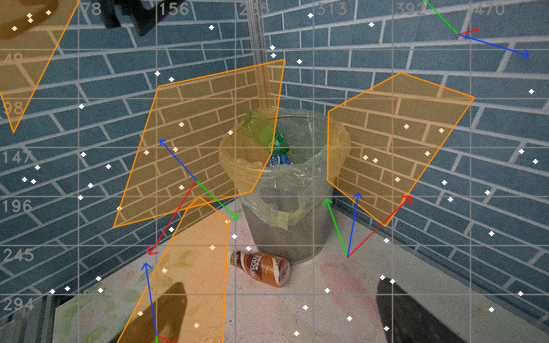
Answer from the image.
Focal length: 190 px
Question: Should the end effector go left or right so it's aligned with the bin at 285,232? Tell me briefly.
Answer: The bin at 285,232 is positioned to the gripper's right.

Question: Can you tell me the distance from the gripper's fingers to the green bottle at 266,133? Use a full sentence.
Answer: The distance from the fingertips to the green bottle at 266,133 is 0.428 m.

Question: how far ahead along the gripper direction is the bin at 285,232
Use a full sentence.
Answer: Moving straight along its axis, the tool tip reaches the level of the bin at 285,232 after 0.264 m.

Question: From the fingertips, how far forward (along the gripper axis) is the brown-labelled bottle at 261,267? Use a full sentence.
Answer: For the fingertips to be even with the brown-labelled bottle at 261,267, the arm must advance 0.244 m.

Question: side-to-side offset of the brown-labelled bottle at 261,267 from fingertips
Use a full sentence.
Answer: Taken left-right from the claw, the brown-labelled bottle at 261,267 is located 0.037 m to the left.

